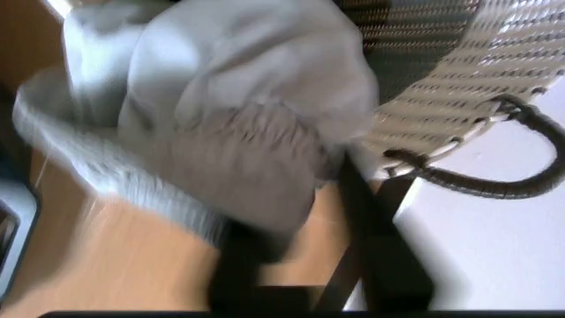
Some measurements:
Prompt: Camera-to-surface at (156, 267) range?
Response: 60.2 centimetres

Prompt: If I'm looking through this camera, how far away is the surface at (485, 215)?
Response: 65.2 centimetres

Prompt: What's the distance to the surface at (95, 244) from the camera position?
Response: 53.9 centimetres

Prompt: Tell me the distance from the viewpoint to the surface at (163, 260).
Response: 60.4 centimetres

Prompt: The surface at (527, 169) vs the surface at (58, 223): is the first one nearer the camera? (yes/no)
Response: no

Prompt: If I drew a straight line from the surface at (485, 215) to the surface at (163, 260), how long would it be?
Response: 72.4 centimetres

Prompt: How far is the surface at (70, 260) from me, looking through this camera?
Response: 53.0 centimetres

